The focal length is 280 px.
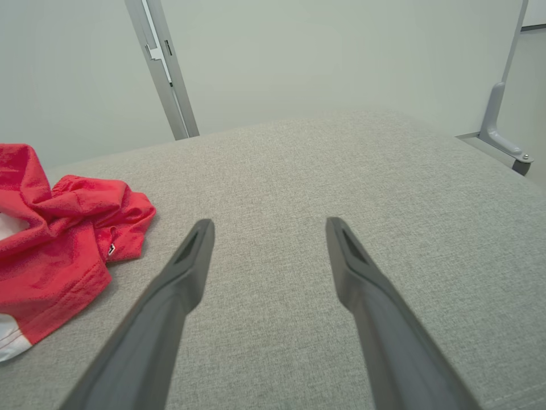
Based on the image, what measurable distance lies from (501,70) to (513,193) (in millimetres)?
869

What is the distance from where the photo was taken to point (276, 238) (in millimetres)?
255

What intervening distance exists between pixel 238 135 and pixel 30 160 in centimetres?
29.3

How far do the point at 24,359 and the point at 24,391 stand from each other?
24 millimetres

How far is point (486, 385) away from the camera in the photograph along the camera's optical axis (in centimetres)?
16.6

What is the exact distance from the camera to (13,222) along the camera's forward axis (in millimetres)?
208

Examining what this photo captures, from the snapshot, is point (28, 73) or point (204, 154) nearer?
point (204, 154)

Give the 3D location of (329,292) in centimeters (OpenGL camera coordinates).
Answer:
(4.2, -6.6, -21.2)

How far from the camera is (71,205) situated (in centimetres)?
21.6

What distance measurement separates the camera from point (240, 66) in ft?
2.427

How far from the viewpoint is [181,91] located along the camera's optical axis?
74.8cm

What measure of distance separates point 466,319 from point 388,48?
0.805m

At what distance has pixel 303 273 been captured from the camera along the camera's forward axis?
226mm

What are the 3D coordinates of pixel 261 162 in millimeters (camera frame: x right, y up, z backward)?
(-16, 56, -367)

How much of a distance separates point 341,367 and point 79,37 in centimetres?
83.6

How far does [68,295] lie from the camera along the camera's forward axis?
20.1 centimetres

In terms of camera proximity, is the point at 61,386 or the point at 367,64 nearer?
the point at 61,386

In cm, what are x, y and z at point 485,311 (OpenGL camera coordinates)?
(14.5, -7.3, -19.5)

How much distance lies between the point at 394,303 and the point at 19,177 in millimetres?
292

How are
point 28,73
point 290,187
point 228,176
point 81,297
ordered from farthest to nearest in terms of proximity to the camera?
point 28,73 > point 228,176 > point 290,187 > point 81,297

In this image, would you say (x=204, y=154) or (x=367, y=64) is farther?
(x=367, y=64)

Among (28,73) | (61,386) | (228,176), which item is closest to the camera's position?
(61,386)

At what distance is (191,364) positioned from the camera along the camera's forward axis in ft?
0.604
